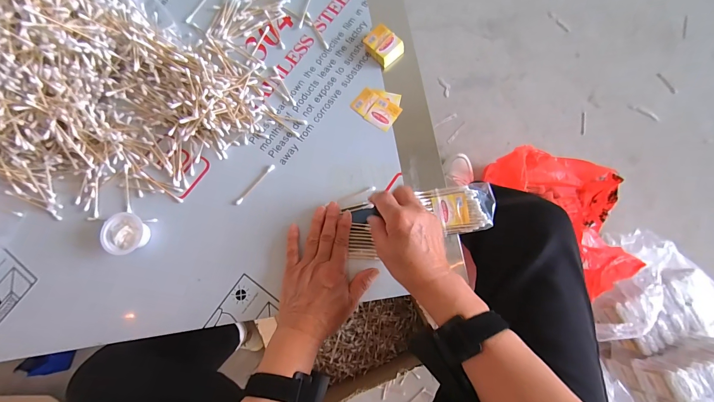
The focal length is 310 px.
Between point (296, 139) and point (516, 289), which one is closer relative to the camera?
point (516, 289)

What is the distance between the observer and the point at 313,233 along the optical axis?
40.1cm

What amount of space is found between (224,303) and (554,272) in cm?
40.6

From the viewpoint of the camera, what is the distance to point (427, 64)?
0.969m

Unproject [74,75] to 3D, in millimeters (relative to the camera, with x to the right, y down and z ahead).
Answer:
(-367, -162, 404)

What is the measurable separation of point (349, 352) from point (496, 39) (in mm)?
1005

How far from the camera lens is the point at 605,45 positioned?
37.89 inches

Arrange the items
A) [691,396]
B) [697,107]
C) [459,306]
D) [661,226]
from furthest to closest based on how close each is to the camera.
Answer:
[697,107] > [661,226] > [691,396] > [459,306]

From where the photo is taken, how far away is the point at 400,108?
0.451 metres

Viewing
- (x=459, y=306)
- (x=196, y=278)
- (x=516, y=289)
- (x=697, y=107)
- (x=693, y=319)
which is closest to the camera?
(x=459, y=306)

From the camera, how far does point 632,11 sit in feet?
3.268

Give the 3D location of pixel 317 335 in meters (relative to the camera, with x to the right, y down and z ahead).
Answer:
(-0.044, 0.151, 0.348)

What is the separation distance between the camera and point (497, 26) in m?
0.982

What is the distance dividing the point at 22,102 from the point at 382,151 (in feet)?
1.489

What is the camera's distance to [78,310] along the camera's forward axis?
41.3 cm

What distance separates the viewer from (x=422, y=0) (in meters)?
1.004

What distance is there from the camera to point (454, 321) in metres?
0.289

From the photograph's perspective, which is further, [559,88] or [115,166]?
[559,88]

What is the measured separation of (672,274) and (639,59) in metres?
0.669

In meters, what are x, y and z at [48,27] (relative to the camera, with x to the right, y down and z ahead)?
(-0.365, -0.205, 0.368)

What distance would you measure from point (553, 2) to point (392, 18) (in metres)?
0.859

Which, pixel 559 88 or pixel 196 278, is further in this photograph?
pixel 559 88

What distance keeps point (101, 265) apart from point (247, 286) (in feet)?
0.682
